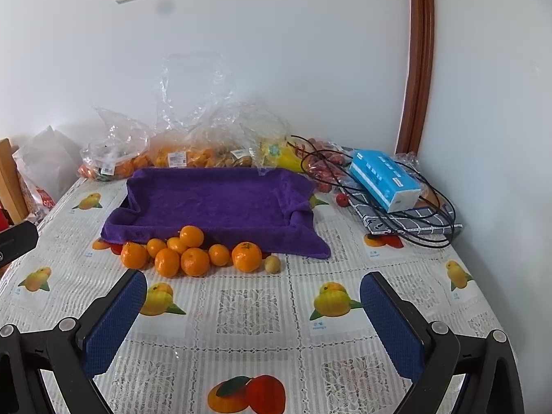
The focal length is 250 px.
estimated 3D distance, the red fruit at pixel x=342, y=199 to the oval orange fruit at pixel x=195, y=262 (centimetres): 31.3
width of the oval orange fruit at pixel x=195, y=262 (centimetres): 4.1
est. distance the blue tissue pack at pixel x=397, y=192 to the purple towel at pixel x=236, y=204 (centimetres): 31.2
